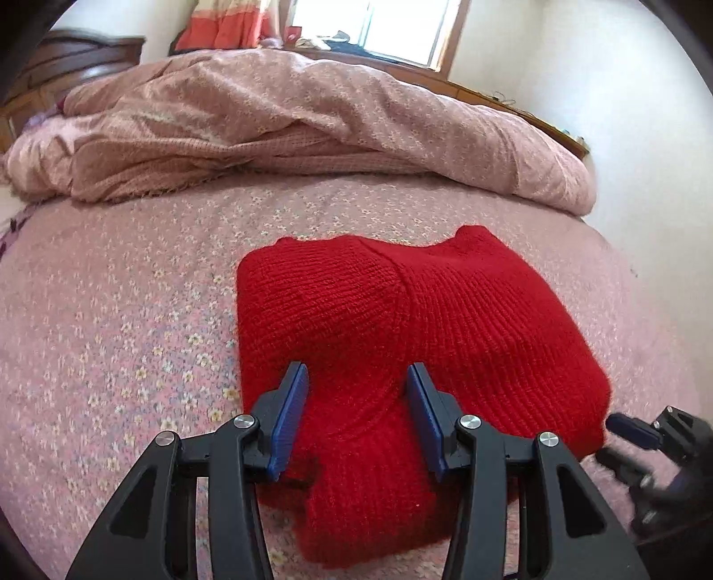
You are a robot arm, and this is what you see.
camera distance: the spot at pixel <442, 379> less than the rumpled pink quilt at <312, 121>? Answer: Yes.
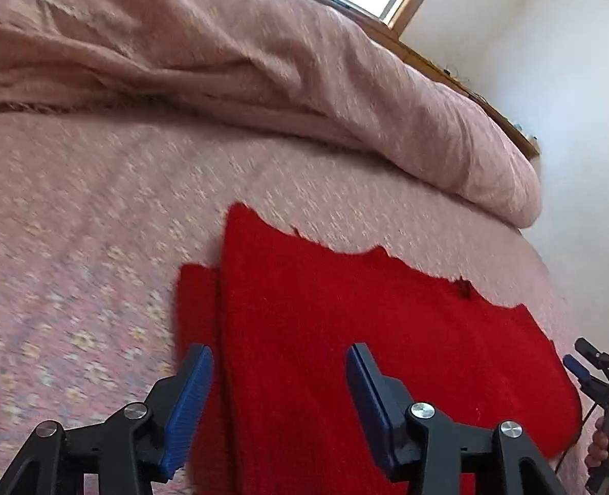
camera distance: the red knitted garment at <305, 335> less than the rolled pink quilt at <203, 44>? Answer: Yes.
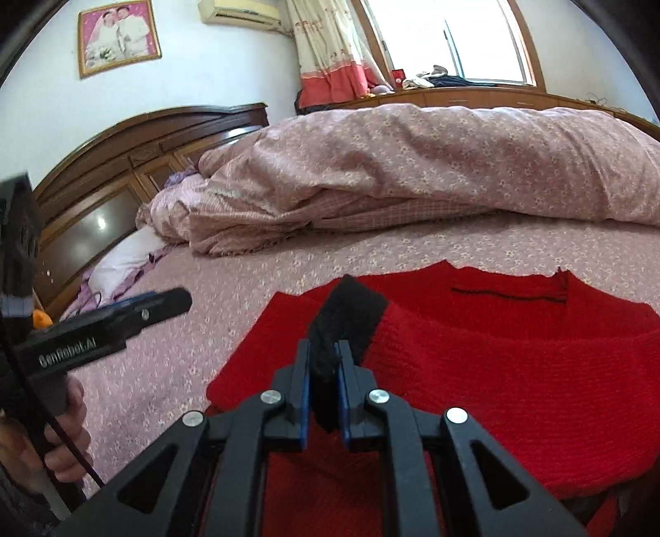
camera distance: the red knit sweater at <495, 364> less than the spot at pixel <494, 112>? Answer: Yes.
